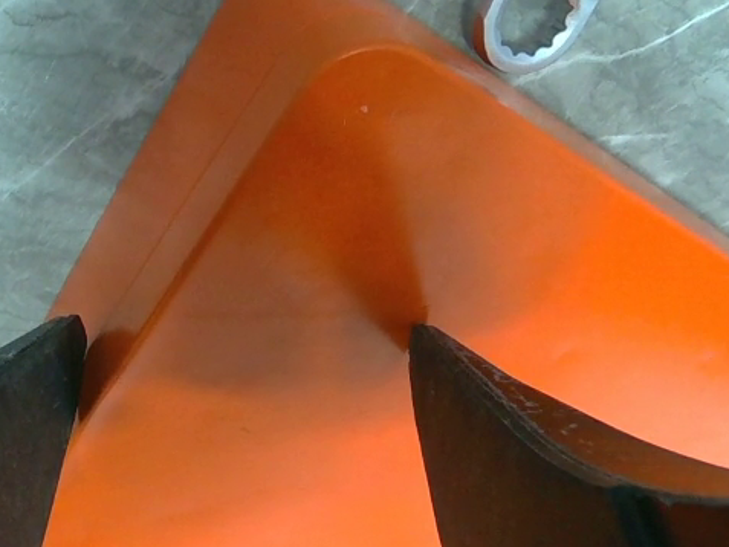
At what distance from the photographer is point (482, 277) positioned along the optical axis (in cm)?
14.7

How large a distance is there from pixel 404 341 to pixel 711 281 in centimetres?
8.0

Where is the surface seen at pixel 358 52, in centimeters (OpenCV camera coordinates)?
(-0.1, -3.5, 10.6)

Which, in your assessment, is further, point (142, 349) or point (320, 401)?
point (320, 401)

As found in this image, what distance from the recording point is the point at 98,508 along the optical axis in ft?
0.491

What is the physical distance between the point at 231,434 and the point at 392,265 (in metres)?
0.055

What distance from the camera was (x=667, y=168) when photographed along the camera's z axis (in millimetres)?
241

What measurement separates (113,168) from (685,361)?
165 millimetres

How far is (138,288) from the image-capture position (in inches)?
5.32

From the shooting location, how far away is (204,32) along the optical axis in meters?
0.158

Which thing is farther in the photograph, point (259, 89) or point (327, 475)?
point (327, 475)

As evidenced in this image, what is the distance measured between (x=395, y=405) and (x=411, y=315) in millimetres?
29

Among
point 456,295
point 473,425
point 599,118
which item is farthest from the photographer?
point 599,118

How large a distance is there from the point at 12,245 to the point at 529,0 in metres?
0.158

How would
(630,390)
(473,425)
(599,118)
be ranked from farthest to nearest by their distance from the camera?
(599,118)
(630,390)
(473,425)

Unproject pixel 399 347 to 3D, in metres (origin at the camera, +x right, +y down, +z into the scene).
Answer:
(0.007, 0.017, 0.152)

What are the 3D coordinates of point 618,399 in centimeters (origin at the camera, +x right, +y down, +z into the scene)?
(6.9, 3.5, 19.3)

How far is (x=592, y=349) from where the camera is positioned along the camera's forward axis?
0.575 feet

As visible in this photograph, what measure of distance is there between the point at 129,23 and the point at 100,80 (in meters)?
0.016

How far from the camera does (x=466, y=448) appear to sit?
10.9 centimetres

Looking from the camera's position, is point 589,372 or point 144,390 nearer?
point 144,390

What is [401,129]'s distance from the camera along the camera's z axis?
0.117m

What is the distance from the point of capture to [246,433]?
0.499 ft
